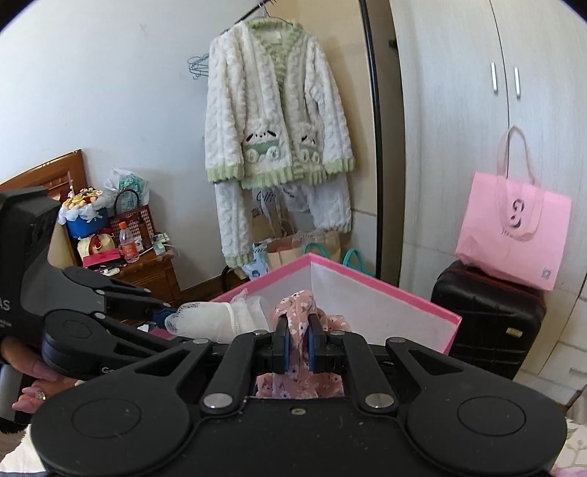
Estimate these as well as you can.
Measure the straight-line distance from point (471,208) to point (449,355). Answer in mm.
438 millimetres.
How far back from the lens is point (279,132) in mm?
852 millimetres.
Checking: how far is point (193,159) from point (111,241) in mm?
618 millimetres.
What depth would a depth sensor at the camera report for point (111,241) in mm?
1009 millimetres.
